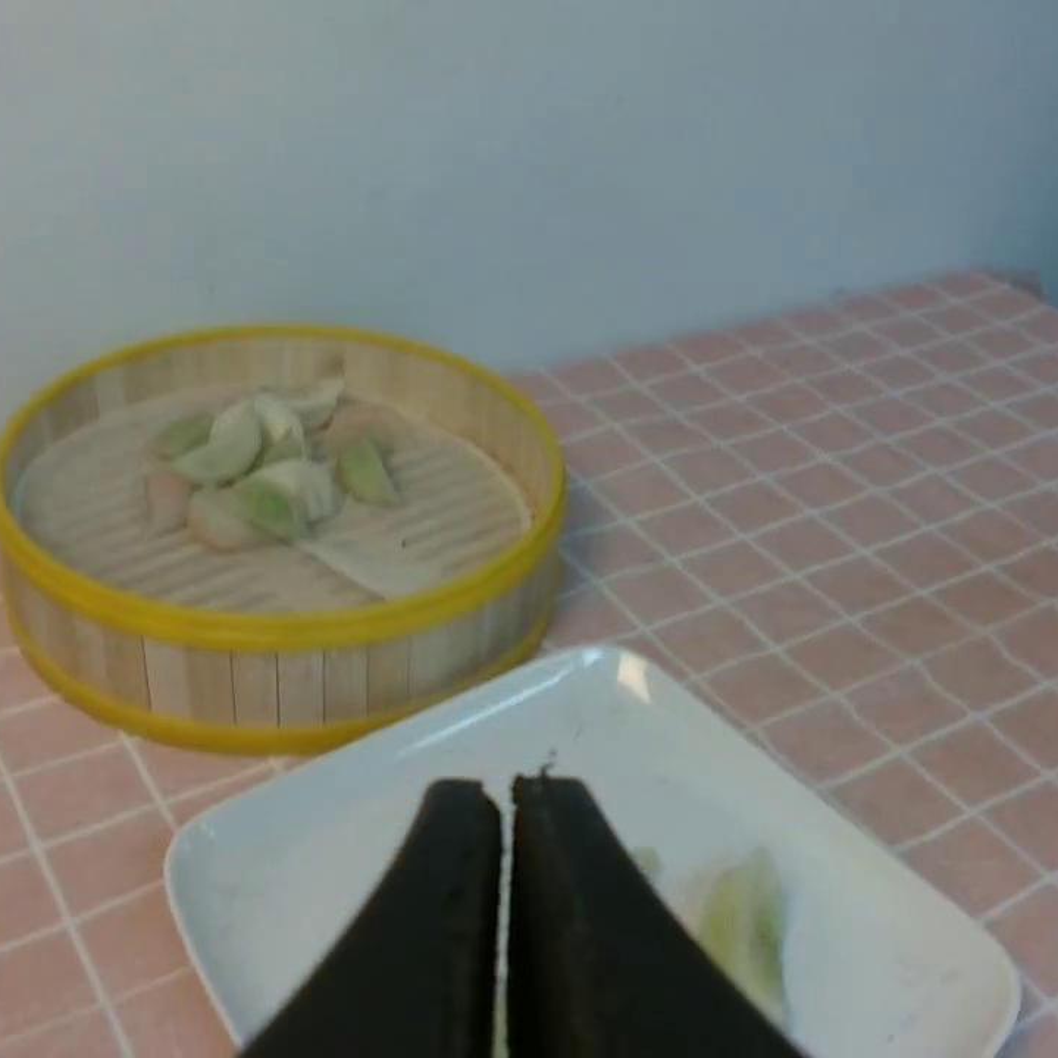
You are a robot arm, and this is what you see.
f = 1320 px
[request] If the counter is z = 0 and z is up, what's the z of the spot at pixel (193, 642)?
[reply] 5.7 cm
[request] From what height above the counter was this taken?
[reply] 39.3 cm
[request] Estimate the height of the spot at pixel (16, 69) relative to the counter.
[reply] 20.9 cm
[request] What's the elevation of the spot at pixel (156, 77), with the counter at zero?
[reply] 20.0 cm
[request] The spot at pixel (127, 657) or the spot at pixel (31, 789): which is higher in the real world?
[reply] the spot at pixel (127, 657)
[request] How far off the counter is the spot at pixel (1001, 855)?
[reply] 0.0 cm
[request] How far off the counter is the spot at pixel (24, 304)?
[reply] 9.6 cm
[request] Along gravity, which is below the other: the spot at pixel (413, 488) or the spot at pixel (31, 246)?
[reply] the spot at pixel (413, 488)
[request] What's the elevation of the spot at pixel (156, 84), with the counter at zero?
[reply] 19.6 cm
